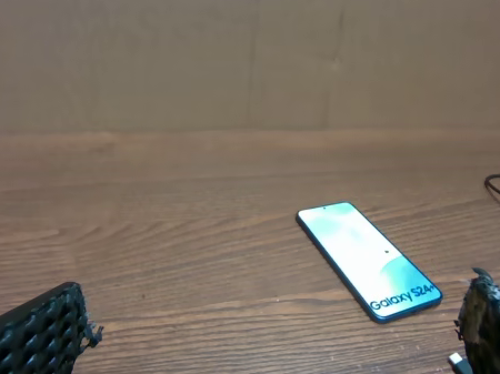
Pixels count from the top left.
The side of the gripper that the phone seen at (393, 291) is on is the right.
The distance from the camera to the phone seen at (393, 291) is thirty-two centimetres.
